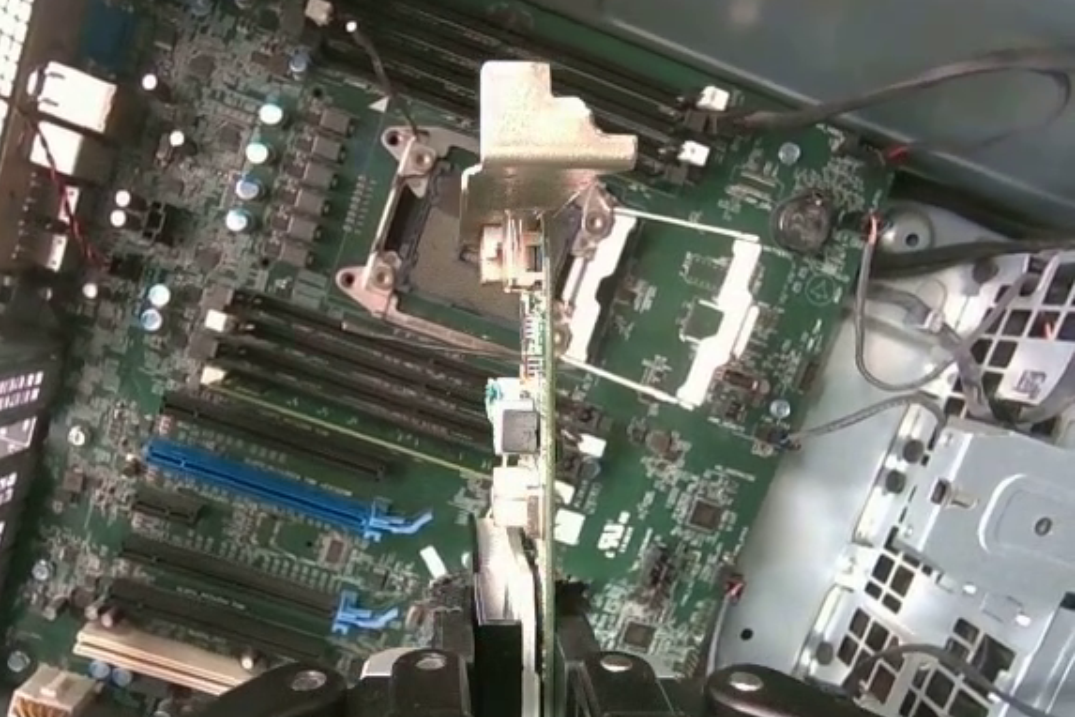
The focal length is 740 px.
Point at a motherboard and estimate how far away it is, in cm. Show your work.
Location: (263, 492)
Edge pixels: (68, 301), (804, 402)
Span in pixels = sqrt((804 - 68)^2 + (402 - 301)^2) = 743 px
True span: about 29.4 cm
Depth = focal length * true span / span in pixels = 740 * 29.4 / 743 = 29.3 cm
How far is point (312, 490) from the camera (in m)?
0.30
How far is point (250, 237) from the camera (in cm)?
28.2
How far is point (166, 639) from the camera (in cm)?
30.3
